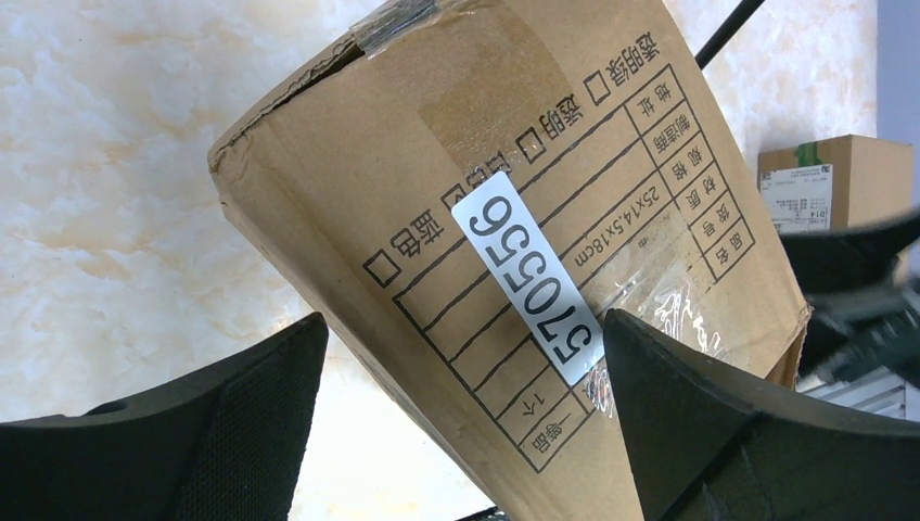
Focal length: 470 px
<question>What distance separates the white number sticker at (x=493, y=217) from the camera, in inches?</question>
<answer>5.3 in</answer>
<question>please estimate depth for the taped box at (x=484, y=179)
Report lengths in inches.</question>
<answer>5.2 in</answer>
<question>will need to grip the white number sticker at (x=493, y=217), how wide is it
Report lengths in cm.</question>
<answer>1.9 cm</answer>
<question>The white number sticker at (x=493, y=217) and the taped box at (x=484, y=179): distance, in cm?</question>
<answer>1.1 cm</answer>
